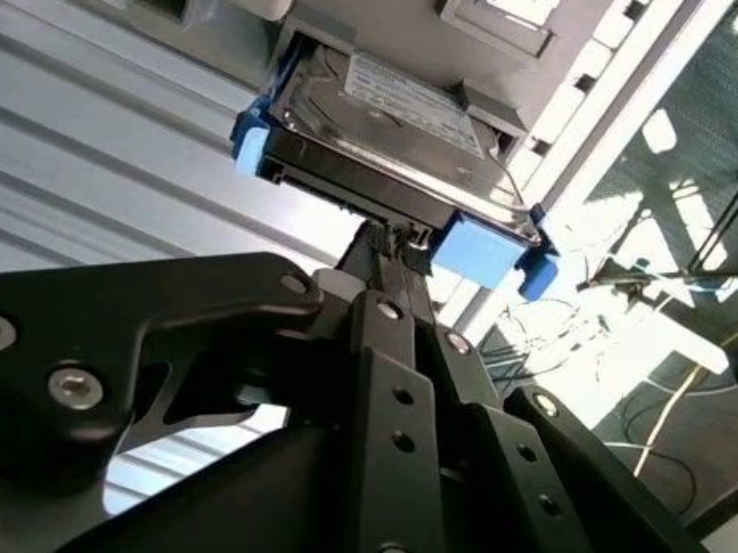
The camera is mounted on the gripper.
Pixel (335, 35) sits 0.30 meters from the camera.
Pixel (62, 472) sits 0.07 meters from the camera.
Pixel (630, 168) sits 1.22 meters from the camera.
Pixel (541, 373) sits 1.46 meters from the camera.
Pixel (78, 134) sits 0.36 meters from the camera.
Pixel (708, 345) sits 1.32 meters from the camera.
